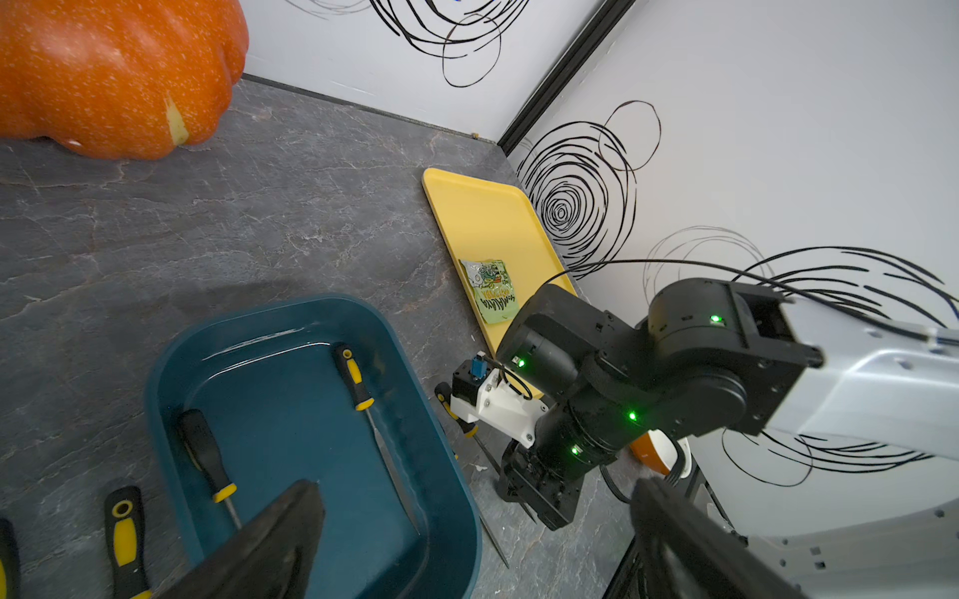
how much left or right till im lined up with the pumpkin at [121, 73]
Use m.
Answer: 0.24 m left
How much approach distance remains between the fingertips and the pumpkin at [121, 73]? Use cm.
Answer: 20 cm
